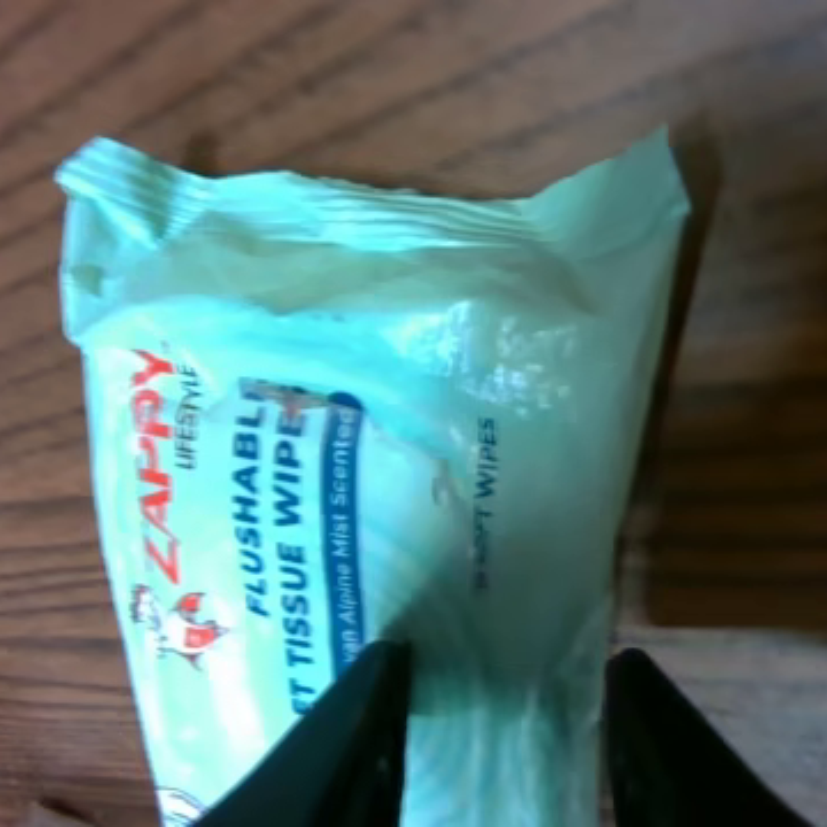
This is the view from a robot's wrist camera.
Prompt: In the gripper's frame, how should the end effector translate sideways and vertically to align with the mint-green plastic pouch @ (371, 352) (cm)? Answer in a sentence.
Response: Aligning the claw with the mint-green plastic pouch @ (371, 352) in gripper coordinates takes 1.7 cm left and 4.0 cm up.

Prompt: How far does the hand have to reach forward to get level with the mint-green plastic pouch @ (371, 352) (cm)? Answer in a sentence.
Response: Depth-wise, along the approach, the mint-green plastic pouch @ (371, 352) lies in front of the fingers by 1.4 cm.

